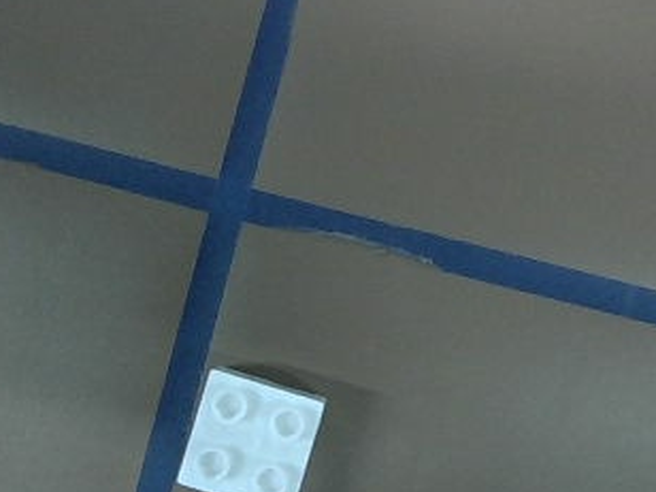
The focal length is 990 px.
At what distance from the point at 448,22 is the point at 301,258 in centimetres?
8.0

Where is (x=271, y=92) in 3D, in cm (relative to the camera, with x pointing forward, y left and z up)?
(28.6, 1.6, 4.3)

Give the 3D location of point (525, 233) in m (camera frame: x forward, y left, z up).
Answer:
(0.279, -0.056, 0.004)

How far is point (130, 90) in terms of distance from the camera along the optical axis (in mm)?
287

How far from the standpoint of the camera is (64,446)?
27.6 cm

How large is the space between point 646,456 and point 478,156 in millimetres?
97

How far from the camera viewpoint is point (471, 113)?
0.28m

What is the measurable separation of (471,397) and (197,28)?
0.13m

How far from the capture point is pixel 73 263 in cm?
28.2

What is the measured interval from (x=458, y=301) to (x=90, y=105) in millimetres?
118

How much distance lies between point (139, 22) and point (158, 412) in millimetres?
111

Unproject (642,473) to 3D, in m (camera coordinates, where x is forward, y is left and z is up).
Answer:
(0.270, -0.088, -0.064)

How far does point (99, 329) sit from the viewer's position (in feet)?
0.92

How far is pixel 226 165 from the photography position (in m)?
0.28

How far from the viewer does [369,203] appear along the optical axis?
0.28m

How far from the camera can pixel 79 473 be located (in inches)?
10.83

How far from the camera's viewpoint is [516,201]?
28.0 cm

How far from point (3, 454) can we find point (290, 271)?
96 millimetres
